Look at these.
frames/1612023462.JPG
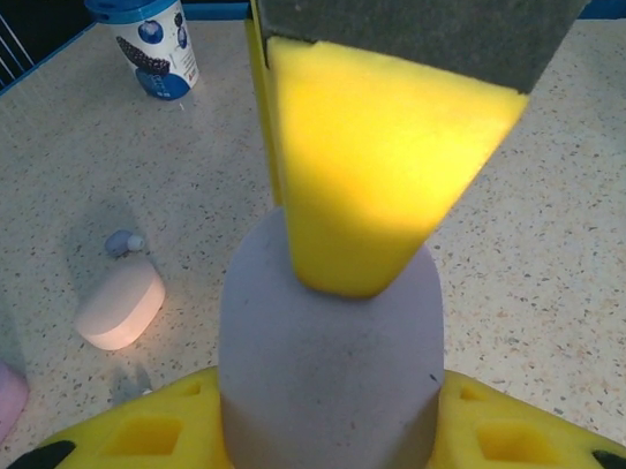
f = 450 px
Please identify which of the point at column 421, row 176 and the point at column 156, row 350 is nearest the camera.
the point at column 421, row 176
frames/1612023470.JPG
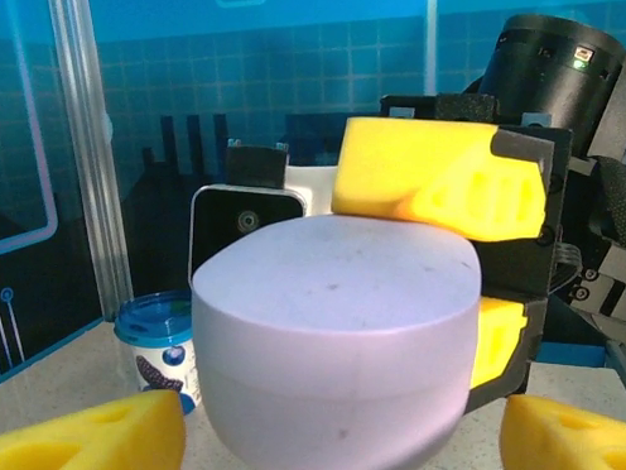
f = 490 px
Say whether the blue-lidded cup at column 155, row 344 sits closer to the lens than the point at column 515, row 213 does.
nope
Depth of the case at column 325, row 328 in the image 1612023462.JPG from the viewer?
75 mm
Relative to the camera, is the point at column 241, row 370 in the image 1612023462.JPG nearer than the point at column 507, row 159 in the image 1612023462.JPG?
yep
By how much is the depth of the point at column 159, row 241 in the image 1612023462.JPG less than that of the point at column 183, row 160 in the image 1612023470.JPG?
387 mm
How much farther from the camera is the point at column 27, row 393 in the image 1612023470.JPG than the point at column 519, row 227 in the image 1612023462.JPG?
276 mm
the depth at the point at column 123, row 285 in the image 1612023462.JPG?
284 mm
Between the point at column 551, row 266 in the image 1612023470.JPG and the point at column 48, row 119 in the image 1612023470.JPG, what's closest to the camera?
the point at column 551, row 266 in the image 1612023470.JPG
